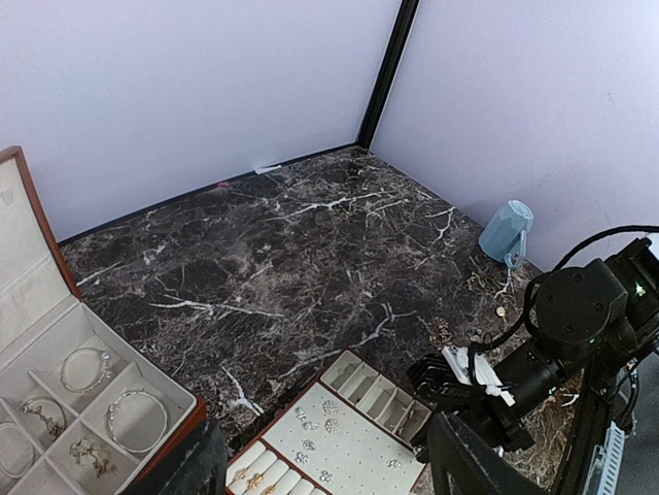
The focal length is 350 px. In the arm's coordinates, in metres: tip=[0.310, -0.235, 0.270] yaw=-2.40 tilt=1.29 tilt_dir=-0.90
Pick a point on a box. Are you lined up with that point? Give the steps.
Box: pixel (46, 324)
Spot straight below the gripper: below the picture
Gap right in the picture ≈ -0.240 m
Gap up in the picture ≈ 0.125 m
Picture right, in the arm's axes = (cos(yaw), sin(yaw)) = (cos(-2.40), sin(-2.40)) = (-0.737, -0.675)
Picture up, in the arm's axes = (-sin(yaw), cos(yaw)) = (0.675, -0.737)
Move = gap right * picture right + gap up * picture up = -0.240 * (-0.737, -0.675) + 0.125 * (0.675, -0.737) = (0.261, 0.070) m
Target = tip + move = (0.310, -0.235) + (0.261, 0.070) = (0.571, -0.165) m
Distance to move = sqrt(0.261^2 + 0.070^2) = 0.270 m
Lined up (within 0.02 m)? 0.270 >= 0.02, so no
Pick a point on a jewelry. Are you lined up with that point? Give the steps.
Jewelry: pixel (104, 373)
Spot straight below the gripper: below the picture
Gap right in the picture ≈ -0.181 m
Gap up in the picture ≈ 0.116 m
Picture right, in the arm's axes = (cos(yaw), sin(yaw)) = (cos(-2.40), sin(-2.40)) = (-0.737, -0.675)
Picture up, in the arm's axes = (-sin(yaw), cos(yaw)) = (0.675, -0.737)
Move = gap right * picture right + gap up * picture up = -0.181 * (-0.737, -0.675) + 0.116 * (0.675, -0.737) = (0.212, 0.037) m
Target = tip + move = (0.310, -0.235) + (0.212, 0.037) = (0.522, -0.198) m
Distance to move = sqrt(0.212^2 + 0.037^2) = 0.215 m
Lined up (within 0.02 m)? 0.215 >= 0.02, so no
